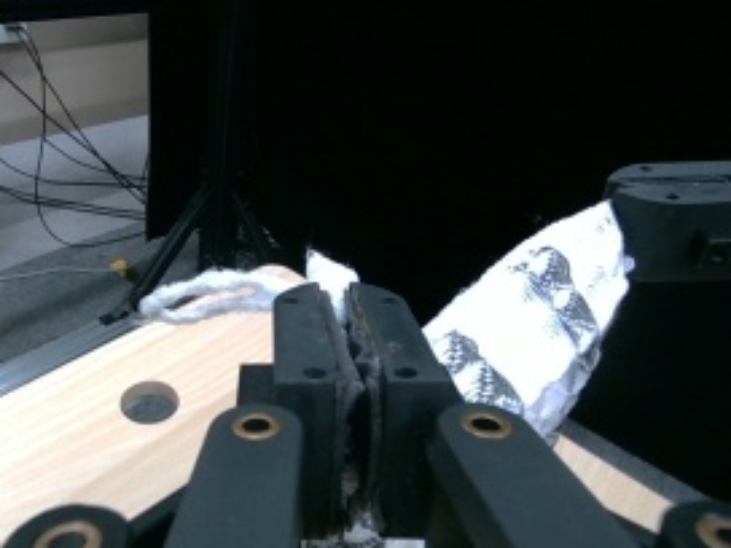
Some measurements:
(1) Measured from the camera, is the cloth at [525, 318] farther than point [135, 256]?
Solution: No.
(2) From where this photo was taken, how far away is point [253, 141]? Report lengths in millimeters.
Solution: 1417
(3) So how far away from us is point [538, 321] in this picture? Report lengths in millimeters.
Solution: 139
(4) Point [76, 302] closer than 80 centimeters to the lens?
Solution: No.
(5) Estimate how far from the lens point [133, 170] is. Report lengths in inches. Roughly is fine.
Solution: 80
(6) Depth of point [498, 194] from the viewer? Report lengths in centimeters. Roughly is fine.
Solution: 107
